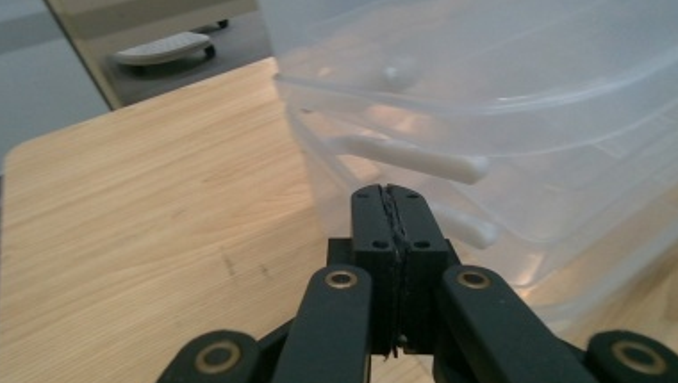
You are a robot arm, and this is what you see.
Prompt: How far back from the lens is the point at (239, 81)?
Response: 46.8 centimetres

Prompt: What's the distance from my viewpoint to the point at (562, 202)?
Response: 29.3 centimetres

Prompt: Compute the depth of the point at (140, 70) in camera coordinates.
Response: 182.4 centimetres

Prompt: How much distance lies between the point at (239, 81) and the point at (566, 202), point to point?
Response: 36.9 centimetres

Prompt: Which object lies further away from the lens, the point at (566, 202) or the point at (366, 325)?
Response: the point at (566, 202)

